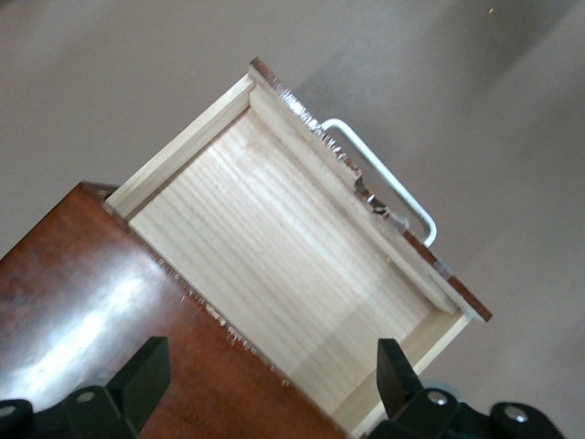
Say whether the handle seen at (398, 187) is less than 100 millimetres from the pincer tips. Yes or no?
no
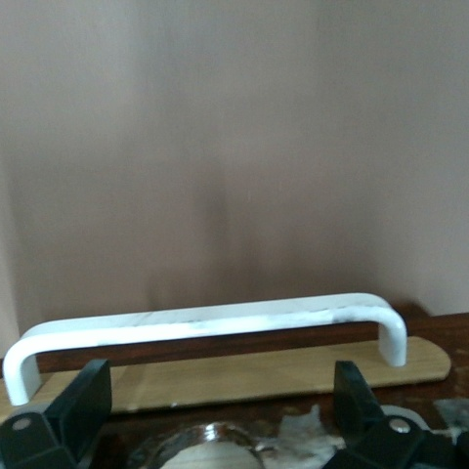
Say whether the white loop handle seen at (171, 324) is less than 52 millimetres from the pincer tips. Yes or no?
yes
